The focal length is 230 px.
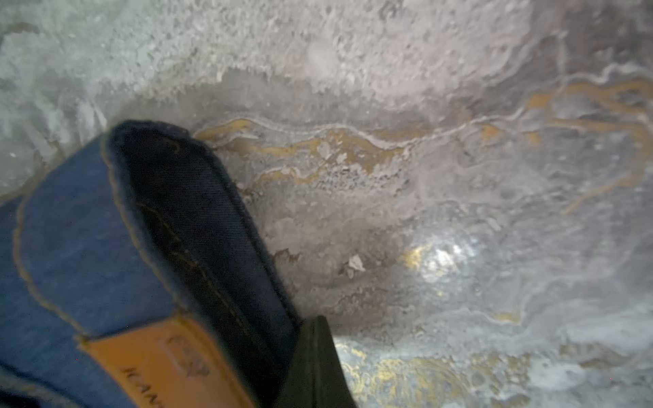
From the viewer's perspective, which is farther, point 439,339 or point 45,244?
point 439,339

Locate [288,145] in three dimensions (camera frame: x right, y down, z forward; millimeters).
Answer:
(-10, -20, 89)

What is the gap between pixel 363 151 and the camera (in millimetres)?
84

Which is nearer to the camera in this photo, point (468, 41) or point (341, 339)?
point (468, 41)

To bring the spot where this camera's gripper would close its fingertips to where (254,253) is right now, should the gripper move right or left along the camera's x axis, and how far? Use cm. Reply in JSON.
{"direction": "left", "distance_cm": 2.6}

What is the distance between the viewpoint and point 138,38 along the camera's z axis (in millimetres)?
93

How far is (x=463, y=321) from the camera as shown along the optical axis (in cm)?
8.8

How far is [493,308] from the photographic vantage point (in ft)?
0.28

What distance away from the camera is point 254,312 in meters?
0.10

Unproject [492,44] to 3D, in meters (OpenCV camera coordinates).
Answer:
(0.057, -0.046, 0.072)

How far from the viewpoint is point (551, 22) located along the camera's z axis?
69 mm

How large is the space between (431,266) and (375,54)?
7.4 cm

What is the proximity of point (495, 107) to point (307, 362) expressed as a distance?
3.81 inches

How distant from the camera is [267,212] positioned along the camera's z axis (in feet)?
0.31

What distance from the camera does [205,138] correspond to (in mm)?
95

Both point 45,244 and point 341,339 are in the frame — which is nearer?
point 45,244

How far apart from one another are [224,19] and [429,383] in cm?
15.7

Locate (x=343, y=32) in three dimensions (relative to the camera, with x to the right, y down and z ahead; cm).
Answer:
(1.0, -5.5, 7.9)

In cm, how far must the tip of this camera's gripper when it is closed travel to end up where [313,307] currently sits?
0.9

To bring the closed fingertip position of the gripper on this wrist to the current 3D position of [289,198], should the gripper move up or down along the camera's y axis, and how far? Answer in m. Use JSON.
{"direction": "up", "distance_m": 0.052}

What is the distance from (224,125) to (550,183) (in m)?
0.12

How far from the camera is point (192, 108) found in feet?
0.31

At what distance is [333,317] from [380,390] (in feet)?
0.12

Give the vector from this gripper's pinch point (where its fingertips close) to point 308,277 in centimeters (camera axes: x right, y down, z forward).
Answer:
(-0.3, -2.1, 0.1)

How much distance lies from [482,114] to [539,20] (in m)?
0.03
